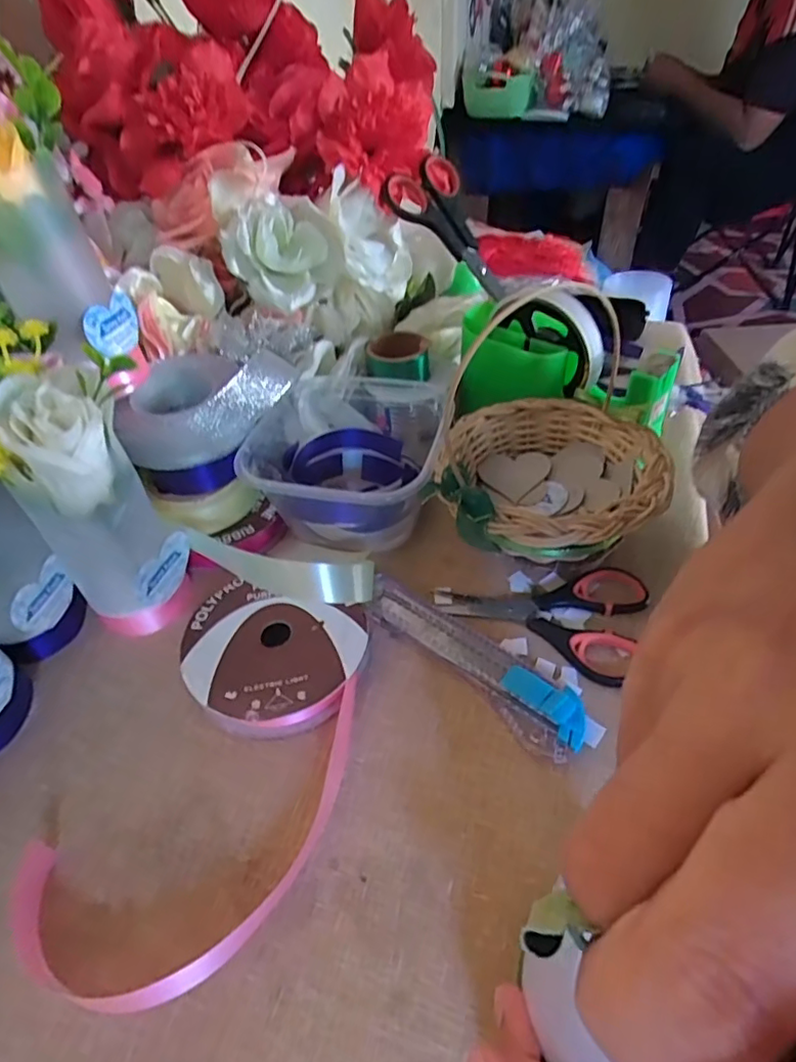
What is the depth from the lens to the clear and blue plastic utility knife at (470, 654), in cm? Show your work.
Opposite edges: (370, 607), (584, 740)
True size across the view ≈ 13.1 cm
Apparent size = √((584 − 370)² + (740 − 607)²) = 252 px
Focal length ≈ 580 px
Distance = focal length × true size ÷ apparent size = 580 × 13.1 ÷ 252 = 30.2 cm
